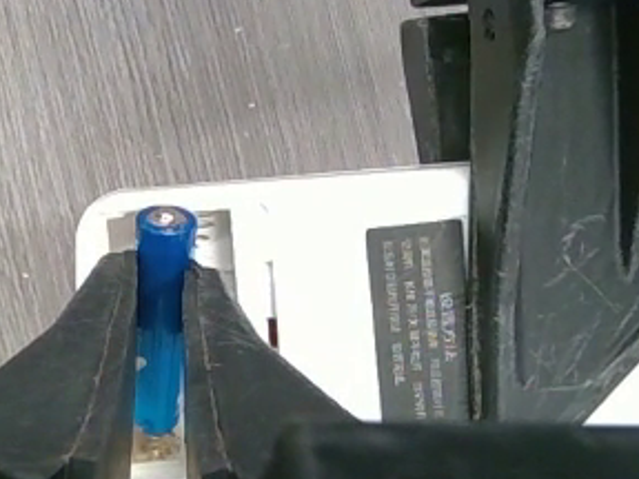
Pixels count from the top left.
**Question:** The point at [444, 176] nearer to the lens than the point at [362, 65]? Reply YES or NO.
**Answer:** YES

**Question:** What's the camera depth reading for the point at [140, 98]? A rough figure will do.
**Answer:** It's 14 inches away.

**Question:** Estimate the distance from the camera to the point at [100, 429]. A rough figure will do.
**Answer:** The depth is 3 inches.

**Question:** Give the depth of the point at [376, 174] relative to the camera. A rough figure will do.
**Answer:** Looks like 6 inches.

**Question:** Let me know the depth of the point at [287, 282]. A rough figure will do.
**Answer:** Approximately 6 inches.

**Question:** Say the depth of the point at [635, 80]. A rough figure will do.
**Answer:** Looks like 6 inches.

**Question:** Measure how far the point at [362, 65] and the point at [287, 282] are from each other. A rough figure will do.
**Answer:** Estimated: 11 inches.

